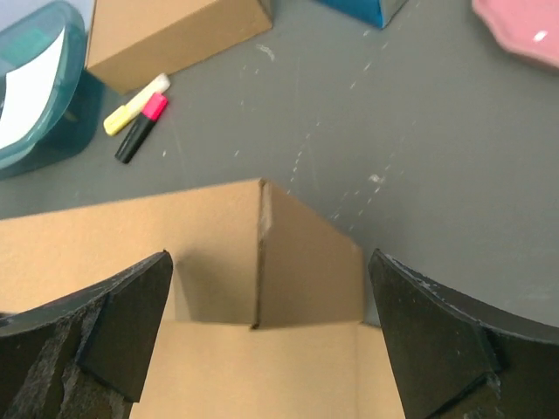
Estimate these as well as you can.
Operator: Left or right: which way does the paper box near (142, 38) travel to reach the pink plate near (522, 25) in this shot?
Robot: right
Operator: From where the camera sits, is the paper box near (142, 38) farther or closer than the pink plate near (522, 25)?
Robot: farther
